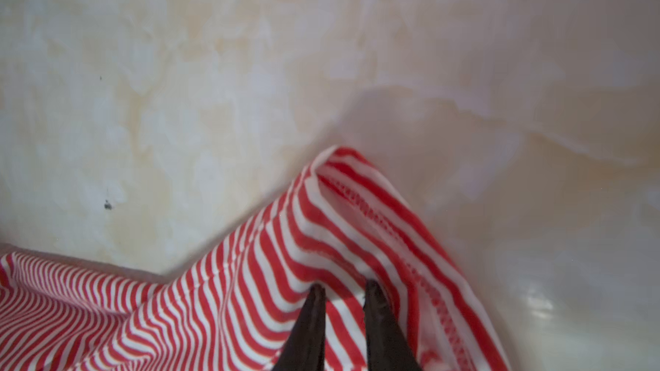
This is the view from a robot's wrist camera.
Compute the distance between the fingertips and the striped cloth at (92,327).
Something like 22.7 centimeters.

